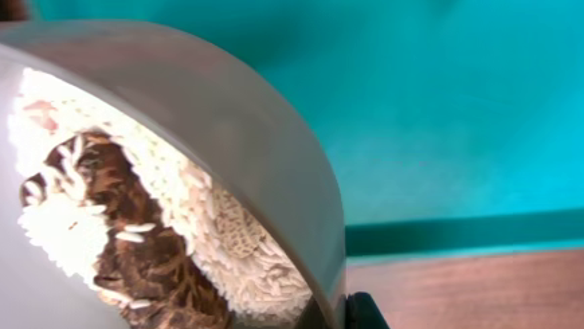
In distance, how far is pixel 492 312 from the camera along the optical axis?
0.798 feet

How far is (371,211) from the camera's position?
23.0 cm

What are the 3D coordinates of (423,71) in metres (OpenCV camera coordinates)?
(0.061, -0.043, 0.195)

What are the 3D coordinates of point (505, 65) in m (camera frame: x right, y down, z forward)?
(0.097, -0.045, 0.187)

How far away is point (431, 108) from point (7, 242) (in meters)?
0.17

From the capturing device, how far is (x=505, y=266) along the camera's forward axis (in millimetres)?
230

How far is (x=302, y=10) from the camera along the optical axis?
19.5 centimetres

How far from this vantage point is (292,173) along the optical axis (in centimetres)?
8.7

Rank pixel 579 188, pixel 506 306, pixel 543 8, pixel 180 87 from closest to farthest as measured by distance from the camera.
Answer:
pixel 180 87 < pixel 543 8 < pixel 579 188 < pixel 506 306

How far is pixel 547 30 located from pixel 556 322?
168mm

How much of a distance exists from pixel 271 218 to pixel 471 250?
174mm

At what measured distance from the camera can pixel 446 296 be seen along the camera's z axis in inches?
9.62

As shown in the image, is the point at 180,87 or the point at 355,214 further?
the point at 355,214

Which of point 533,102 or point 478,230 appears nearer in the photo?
point 533,102

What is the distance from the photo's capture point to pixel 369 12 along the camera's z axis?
0.623 ft

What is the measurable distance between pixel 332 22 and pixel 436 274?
14.9cm

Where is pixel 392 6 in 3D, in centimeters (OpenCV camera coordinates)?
(4.4, -7.0, 18.7)

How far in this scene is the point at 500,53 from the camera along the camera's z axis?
0.18 meters

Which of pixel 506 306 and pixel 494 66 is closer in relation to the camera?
pixel 494 66

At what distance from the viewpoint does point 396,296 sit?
0.25 meters

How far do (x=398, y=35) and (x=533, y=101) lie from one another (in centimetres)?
7.1

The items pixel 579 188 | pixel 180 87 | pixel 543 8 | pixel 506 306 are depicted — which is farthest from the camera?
pixel 506 306
